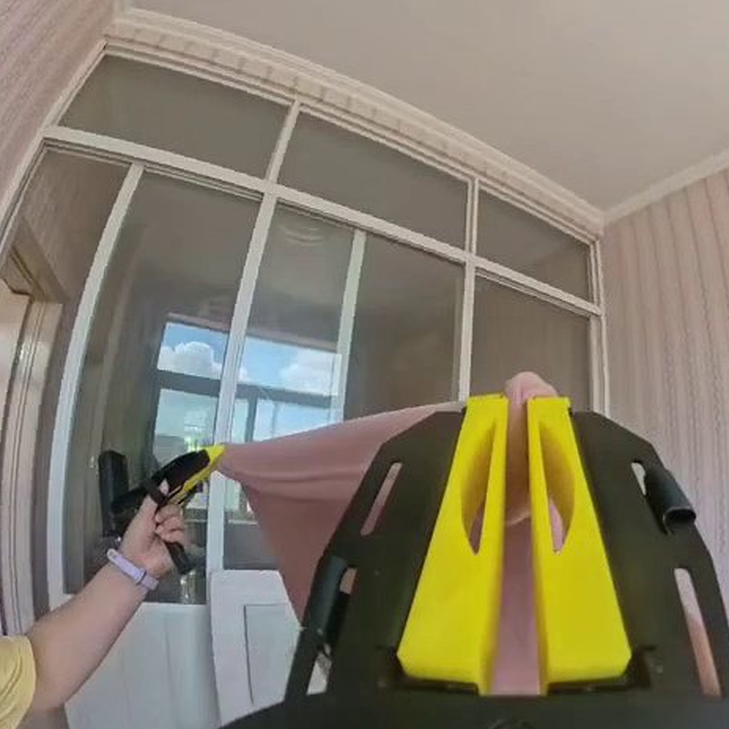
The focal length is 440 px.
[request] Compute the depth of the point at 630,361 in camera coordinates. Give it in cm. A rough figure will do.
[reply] 206
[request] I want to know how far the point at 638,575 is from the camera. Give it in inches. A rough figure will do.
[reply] 2
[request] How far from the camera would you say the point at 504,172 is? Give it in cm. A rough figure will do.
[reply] 222
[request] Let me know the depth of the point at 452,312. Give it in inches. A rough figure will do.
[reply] 80
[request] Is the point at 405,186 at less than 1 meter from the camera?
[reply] No.
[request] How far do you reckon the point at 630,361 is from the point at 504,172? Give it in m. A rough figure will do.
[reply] 1.26
